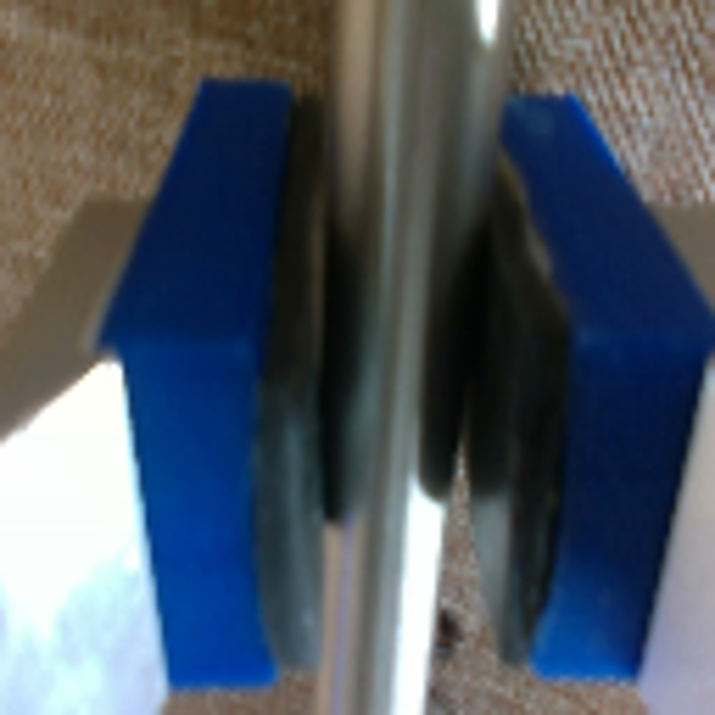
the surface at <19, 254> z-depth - 27.4 centimeters
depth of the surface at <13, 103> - 24.9 centimeters
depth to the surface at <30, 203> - 26.4 centimeters
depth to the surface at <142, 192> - 25.1 centimeters
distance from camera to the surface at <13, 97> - 24.8 centimeters
